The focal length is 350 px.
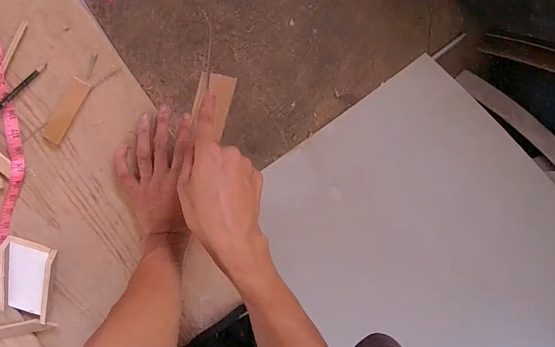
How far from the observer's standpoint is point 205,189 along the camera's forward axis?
0.32 metres

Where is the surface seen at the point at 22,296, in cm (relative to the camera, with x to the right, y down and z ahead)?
(-37.2, 19.5, 40.7)

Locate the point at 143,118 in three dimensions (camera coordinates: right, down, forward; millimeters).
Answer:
(-159, -68, 399)

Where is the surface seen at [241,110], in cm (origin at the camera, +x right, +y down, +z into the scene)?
(-11.8, -21.2, 117.7)

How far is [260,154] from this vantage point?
1.24m

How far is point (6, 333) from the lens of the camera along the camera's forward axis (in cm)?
41.5

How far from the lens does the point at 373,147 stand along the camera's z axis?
125.2cm

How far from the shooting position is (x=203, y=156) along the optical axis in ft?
1.06

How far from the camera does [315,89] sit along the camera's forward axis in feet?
4.09

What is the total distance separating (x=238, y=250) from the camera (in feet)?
1.01

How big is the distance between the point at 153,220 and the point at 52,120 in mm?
181

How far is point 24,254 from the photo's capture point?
387 mm

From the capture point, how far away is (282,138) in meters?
1.25
